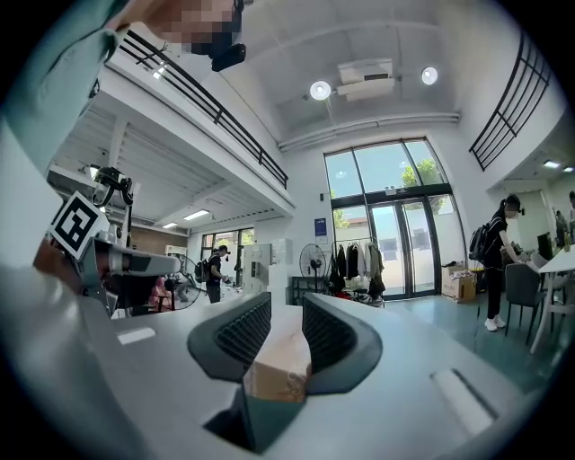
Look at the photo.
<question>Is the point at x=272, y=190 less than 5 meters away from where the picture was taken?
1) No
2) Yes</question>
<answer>2) Yes</answer>
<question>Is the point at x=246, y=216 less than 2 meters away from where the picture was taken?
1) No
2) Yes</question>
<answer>1) No</answer>
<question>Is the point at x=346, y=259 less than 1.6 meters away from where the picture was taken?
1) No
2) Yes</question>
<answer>1) No</answer>
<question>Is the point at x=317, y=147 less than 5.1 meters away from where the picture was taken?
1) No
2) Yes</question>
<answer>2) Yes</answer>
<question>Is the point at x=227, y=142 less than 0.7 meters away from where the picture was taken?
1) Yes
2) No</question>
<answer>2) No</answer>
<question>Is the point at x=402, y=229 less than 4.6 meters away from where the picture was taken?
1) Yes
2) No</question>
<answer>1) Yes</answer>
